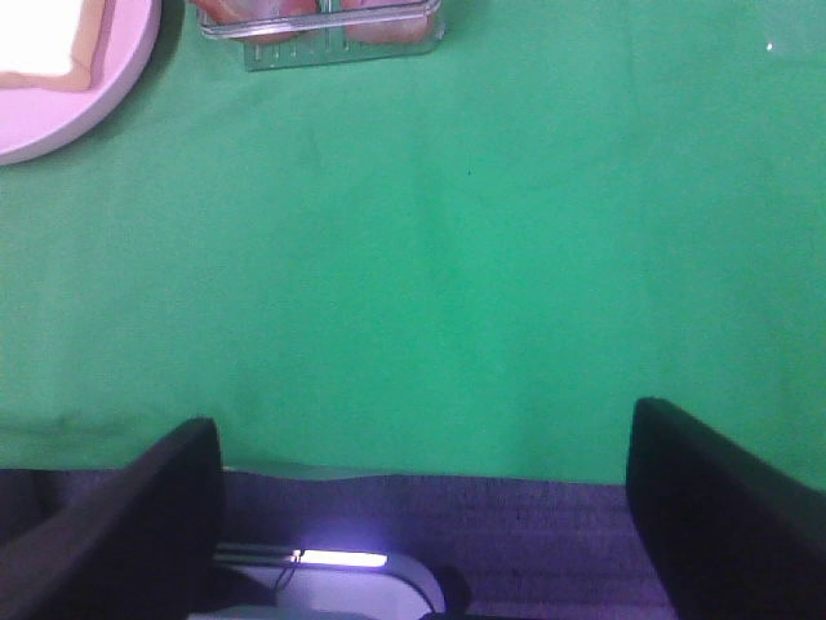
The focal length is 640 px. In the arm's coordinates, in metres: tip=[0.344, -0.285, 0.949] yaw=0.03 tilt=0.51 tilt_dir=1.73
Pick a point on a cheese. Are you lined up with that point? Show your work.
Cheese: pixel (47, 35)
Going straight down, the gripper lands at: (431, 405)
Error right in the image ≈ -0.224 m
Error up in the image ≈ 0.210 m
Image right, in the arm's axes = (cos(yaw), sin(yaw)) = (cos(0.03), sin(0.03)) = (1.000, 0.030)
Image up, in the arm's axes = (-sin(yaw), cos(yaw)) = (-0.030, 1.000)
Move = error right × image right + error up × image up = -0.224 × (1.000, 0.030) + 0.210 × (-0.030, 1.000) = (-0.230, 0.203) m
Target = tip + move = (0.344, -0.285) + (-0.230, 0.203) = (0.114, -0.082) m
Distance to move = √((-0.230)² + 0.203²) = 0.307 m
Lined up (within 0.02 m)? 0.307 ≥ 0.02, so no
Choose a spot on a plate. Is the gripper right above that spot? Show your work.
Plate: pixel (41, 119)
Going straight down, the gripper lands at: (431, 405)
Error right in the image ≈ -0.234 m
Error up in the image ≈ 0.166 m
Image right, in the arm's axes = (cos(yaw), sin(yaw)) = (cos(0.03), sin(0.03)) = (1.000, 0.030)
Image up, in the arm's axes = (-sin(yaw), cos(yaw)) = (-0.030, 1.000)
Move = error right × image right + error up × image up = -0.234 × (1.000, 0.030) + 0.166 × (-0.030, 1.000) = (-0.239, 0.159) m
Target = tip + move = (0.344, -0.285) + (-0.239, 0.159) = (0.105, -0.126) m
Distance to move = √((-0.239)² + 0.159²) = 0.287 m
Lined up (within 0.02 m)? 0.287 ≥ 0.02, so no
